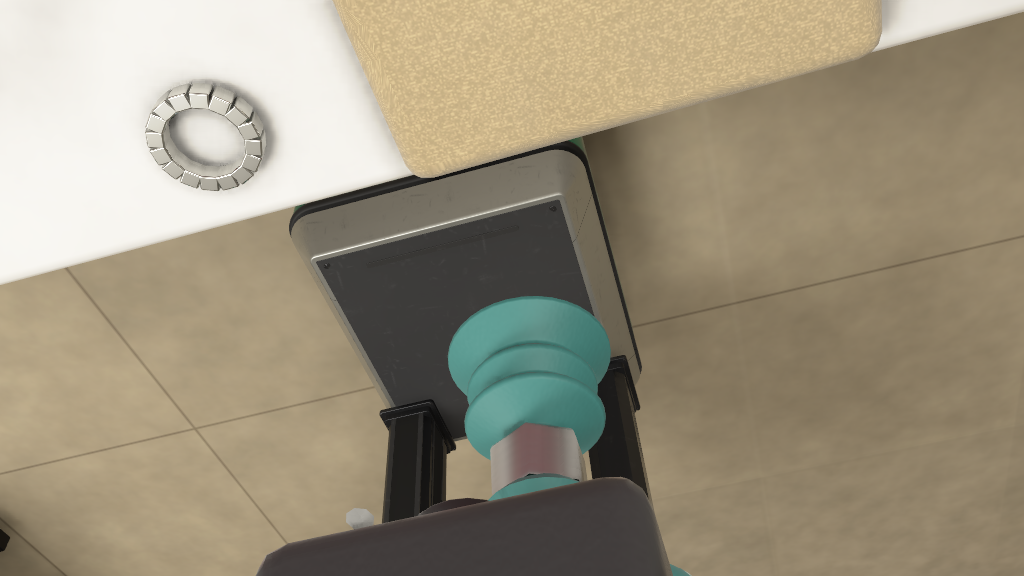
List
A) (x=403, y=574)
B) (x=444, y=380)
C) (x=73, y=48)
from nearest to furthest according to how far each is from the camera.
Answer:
(x=403, y=574) → (x=73, y=48) → (x=444, y=380)

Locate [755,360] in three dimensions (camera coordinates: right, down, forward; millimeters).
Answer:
(525, 156, 1897)

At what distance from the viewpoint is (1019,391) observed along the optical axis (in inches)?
78.84

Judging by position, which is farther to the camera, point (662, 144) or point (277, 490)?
point (277, 490)

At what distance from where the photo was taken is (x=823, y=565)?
2442mm

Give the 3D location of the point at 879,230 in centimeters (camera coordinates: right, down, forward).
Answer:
(70.1, -11.0, 168.1)

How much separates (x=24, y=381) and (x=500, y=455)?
2.007m

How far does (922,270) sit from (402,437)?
107.2cm

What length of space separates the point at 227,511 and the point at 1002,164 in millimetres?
1852

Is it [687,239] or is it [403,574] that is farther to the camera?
[687,239]

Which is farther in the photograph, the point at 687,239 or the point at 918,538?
the point at 918,538

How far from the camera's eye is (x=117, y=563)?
2282mm

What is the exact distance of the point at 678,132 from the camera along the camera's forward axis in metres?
1.520

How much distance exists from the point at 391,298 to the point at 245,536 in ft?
3.725

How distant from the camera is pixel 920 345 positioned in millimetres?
1890

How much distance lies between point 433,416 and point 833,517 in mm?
1271

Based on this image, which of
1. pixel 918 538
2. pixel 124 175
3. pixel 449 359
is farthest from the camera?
pixel 918 538

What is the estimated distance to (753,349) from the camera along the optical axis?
187.5cm

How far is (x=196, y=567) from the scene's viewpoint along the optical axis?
2310 mm

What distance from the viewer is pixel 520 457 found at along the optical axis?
114 millimetres

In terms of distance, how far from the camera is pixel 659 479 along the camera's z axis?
2.154 metres

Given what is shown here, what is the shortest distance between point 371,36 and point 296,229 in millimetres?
889

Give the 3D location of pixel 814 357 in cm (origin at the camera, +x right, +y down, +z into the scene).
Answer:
(65.3, 15.0, 190.0)
